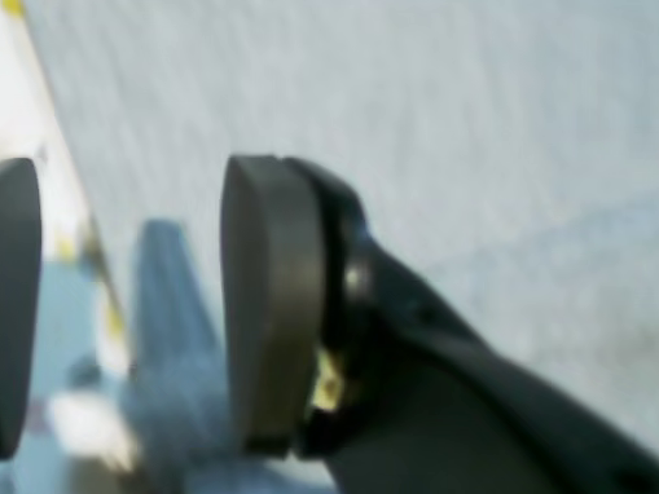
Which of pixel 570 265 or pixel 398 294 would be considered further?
pixel 570 265

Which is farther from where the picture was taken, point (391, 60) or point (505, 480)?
point (391, 60)

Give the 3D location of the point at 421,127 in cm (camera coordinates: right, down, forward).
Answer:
(2.4, -3.3, 20.9)

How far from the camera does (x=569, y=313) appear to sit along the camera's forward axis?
0.660 ft

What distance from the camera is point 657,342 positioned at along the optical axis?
7.89 inches

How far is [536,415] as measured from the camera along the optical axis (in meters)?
0.072

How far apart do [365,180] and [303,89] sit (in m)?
0.033

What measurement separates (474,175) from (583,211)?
0.092 ft

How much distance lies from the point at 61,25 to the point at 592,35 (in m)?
0.153

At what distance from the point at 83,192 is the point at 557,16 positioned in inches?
5.56

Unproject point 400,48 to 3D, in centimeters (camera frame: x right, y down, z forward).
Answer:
(1.9, -5.7, 21.3)

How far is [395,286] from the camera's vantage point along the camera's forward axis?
0.094m

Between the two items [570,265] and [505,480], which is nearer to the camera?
[505,480]

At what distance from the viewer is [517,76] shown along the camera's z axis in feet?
0.693

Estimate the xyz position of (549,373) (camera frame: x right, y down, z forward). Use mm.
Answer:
(54, 32, 198)

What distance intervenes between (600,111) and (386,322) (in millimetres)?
144

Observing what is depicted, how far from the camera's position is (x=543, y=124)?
8.23 inches

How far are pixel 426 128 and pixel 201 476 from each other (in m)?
0.115

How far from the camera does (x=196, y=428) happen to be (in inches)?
7.51

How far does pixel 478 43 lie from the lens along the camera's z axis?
21.3 centimetres

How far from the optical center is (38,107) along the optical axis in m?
0.208
